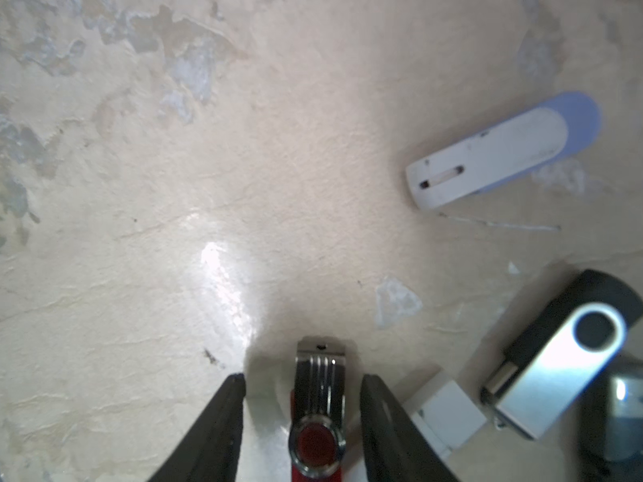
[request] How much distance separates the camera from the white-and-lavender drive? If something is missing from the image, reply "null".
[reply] Depth: 0.091 m.
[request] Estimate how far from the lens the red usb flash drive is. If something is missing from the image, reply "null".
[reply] It's about 0.092 m away.
